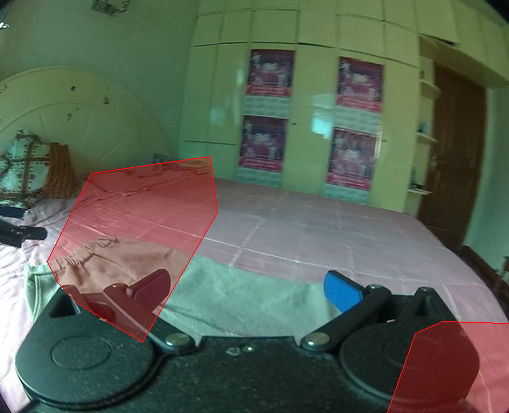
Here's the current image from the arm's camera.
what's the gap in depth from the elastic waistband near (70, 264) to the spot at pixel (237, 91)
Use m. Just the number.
1.45
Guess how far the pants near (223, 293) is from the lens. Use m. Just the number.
0.47
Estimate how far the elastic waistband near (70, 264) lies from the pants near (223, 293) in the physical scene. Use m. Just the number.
0.38
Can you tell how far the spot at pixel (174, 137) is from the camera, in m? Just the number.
2.07
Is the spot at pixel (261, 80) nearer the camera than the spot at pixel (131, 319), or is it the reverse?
spot at pixel (131, 319)
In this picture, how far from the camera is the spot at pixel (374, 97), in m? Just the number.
1.59
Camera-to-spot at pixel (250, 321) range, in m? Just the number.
0.39
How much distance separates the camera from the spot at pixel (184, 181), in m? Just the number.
1.49
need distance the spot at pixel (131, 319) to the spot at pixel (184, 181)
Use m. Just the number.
1.51
